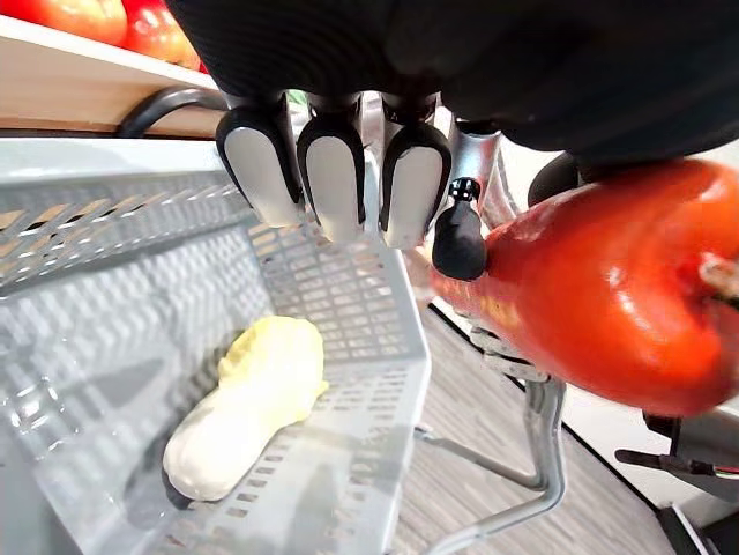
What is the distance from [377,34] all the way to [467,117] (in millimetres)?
23

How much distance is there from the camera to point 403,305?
0.353 meters

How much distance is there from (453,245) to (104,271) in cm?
26.8

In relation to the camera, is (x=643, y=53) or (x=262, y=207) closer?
(x=643, y=53)

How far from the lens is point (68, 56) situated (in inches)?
6.06

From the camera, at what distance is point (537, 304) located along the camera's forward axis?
0.205 feet

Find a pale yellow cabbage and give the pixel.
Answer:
[248,399]

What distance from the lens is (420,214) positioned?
105 millimetres

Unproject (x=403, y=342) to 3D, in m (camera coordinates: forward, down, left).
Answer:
(0.369, 0.060, -0.026)

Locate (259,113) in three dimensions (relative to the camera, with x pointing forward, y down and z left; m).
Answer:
(0.079, -0.039, 0.027)

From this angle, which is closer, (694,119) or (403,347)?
(694,119)

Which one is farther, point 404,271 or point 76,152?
point 404,271

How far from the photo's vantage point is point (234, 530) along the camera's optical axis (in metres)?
0.228

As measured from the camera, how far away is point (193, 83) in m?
0.232

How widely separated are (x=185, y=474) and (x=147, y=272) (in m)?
0.156

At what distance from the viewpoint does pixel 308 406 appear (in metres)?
0.331

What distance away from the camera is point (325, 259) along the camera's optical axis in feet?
1.205

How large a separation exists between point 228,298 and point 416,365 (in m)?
0.203
